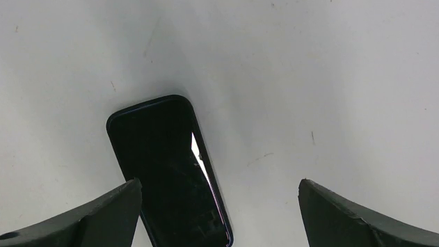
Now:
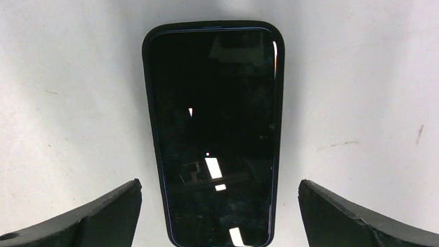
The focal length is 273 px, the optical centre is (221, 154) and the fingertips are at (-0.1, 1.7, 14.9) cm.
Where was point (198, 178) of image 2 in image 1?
[165, 202]
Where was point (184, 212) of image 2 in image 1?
[163, 233]
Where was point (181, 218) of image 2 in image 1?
[162, 238]
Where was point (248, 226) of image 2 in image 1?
[210, 233]
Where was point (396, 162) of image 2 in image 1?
[306, 161]
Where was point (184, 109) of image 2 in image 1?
[141, 159]
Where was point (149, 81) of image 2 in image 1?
[115, 147]
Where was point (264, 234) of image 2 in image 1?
[224, 237]
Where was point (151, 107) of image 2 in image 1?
[120, 162]
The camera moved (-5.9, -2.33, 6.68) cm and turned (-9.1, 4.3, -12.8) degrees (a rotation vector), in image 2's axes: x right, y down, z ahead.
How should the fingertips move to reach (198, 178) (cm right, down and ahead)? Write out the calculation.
Same point in image 1: (165, 202)
Lens distortion: small
Without the rotation = (165, 202) rotated by (9.1, -4.3, 12.8) degrees = (140, 143)
Disparity in x = 140 - 198 = -58 px
Pixels from centre = 140 - 221 = -81 px
Depth = (focal length · move right - pixels from centre · move ahead) / disparity = (273 · (-5.9) - (-81) · 6.68) / (-58) = (-1610.7 - (-541.08)) / (-58) = -1069.62 / (-58) = 18.4 cm
Right of the camera = (x - centre x) · depth / focal length = (198 - 221) · 18.4 / 273 = -1.6 cm
Down from the camera = (y - centre y) · depth / focal length = (178 - 154) · 18.4 / 273 = 1.6 cm
From the fingertips = (right, down, depth) - fingertips = (-1.6, 1.6, 18.4) - (-0.1, 1.7, 14.9) = (-1.5, -0.1, 3.5) cm
Between the fingers? no
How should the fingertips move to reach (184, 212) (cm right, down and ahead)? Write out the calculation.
Same point in image 1: (163, 233)
Lens distortion: small
Without the rotation = (163, 233) rotated by (9.1, -4.3, 12.8) degrees = (132, 172)
Disparity in x = 132 - 184 = -52 px
Pixels from centre = 132 - 221 = -89 px
Depth = (focal length · move right - pixels from centre · move ahead) / disparity = (273 · (-5.9) - (-89) · 6.68) / (-52) = (-1610.7 - (-594.52)) / (-52) = -1016.18 / (-52) = 19.5 cm
Right of the camera = (x - centre x) · depth / focal length = (184 - 221) · 19.5 / 273 = -2.6 cm
Down from the camera = (y - centre y) · depth / focal length = (212 - 154) · 19.5 / 273 = 4.1 cm
From the fingertips = (right, down, depth) - fingertips = (-2.6, 4.1, 19.5) - (-0.1, 1.7, 14.9) = (-2.5, 2.4, 4.6) cm
Between the fingers? no
